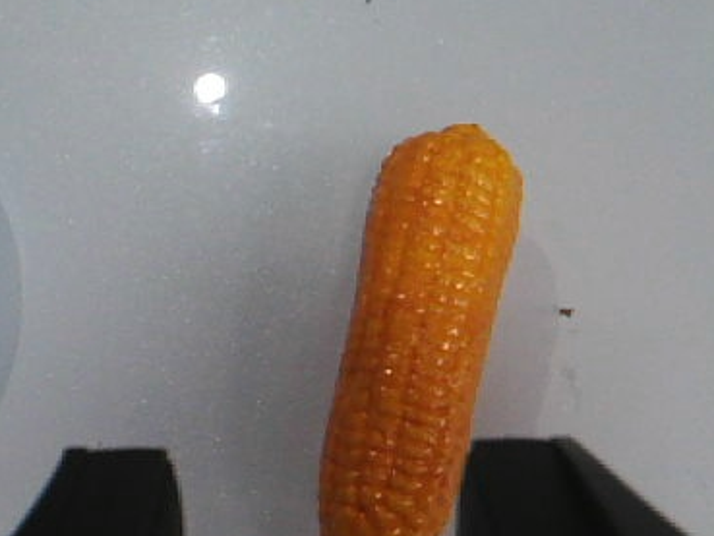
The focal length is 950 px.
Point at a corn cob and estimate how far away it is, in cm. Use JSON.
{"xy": [447, 196], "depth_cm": 26.6}
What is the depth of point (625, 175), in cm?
31.1
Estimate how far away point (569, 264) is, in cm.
30.4
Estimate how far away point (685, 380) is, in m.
0.288
